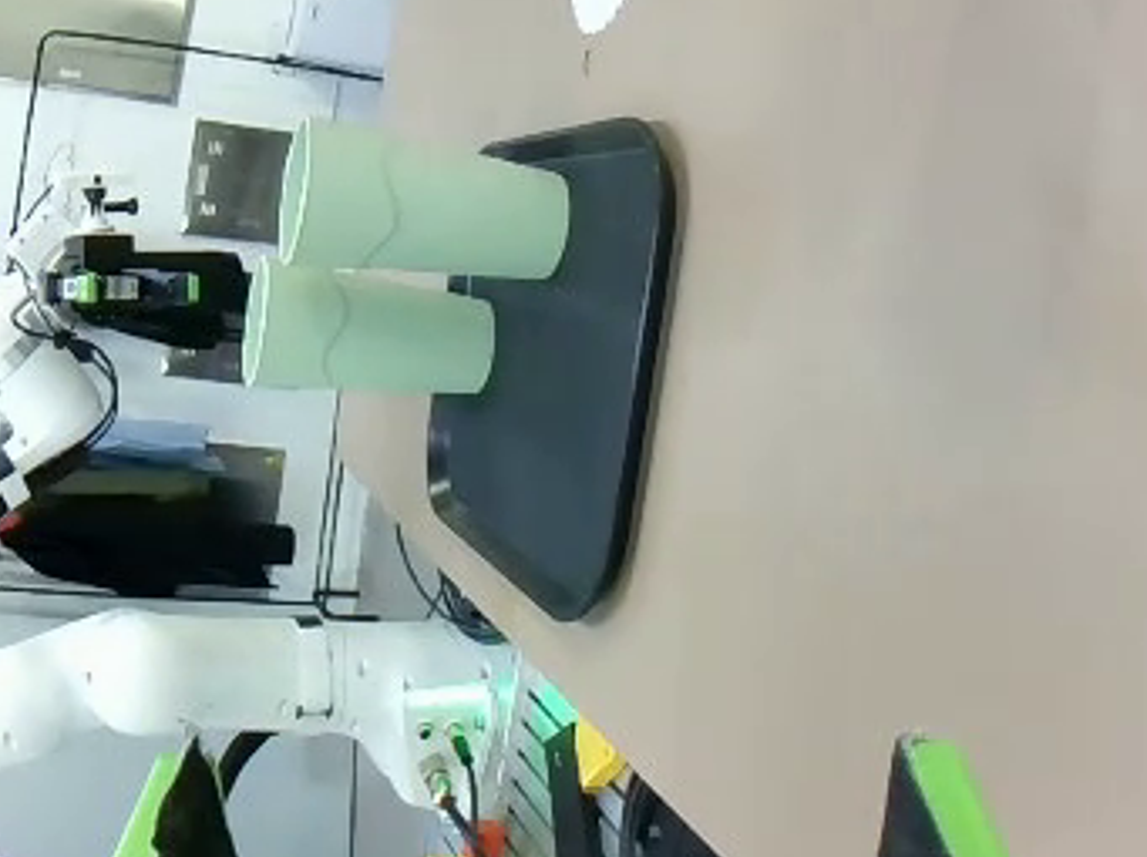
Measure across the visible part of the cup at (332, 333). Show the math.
Real span ~ 16.2 cm
Endpoints: (246, 319), (488, 360)
Span in pixels = sqrt((488 - 246)**2 + (360 - 319)**2) = 245 px
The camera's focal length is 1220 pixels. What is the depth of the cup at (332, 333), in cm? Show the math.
Distance from the camera = focal length * real span / span in pixels = 1220 * 16.2 / 245 = 80.7 cm
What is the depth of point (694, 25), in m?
0.579
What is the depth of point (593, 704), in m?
0.616
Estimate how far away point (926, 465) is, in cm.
39.0
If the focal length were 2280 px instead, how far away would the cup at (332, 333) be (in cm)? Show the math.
Distance from the camera = focal length * real span / span in pixels = 2280 * 16.2 / 245 = 150.8 cm
